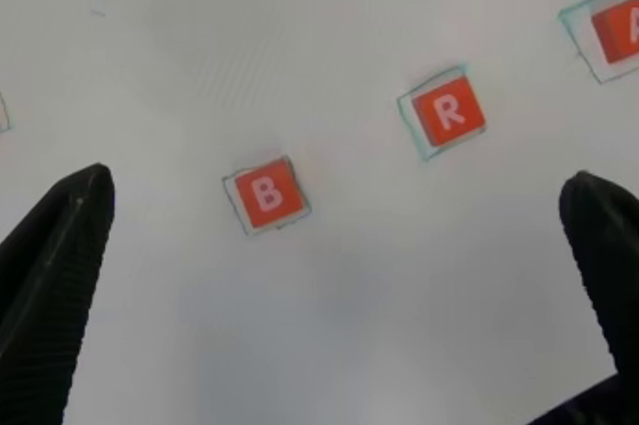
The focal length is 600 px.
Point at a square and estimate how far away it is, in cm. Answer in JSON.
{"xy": [263, 187], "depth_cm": 32.4}
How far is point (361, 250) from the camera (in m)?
0.343
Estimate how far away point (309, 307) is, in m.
0.344
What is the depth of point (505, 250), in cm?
34.6
